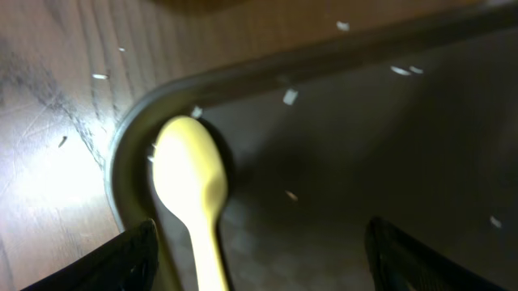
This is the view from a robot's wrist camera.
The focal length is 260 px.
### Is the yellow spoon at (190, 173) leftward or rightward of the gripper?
left

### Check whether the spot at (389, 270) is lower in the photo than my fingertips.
yes

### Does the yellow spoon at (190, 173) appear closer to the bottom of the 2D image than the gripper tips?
no

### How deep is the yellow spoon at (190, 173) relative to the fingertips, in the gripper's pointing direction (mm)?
40

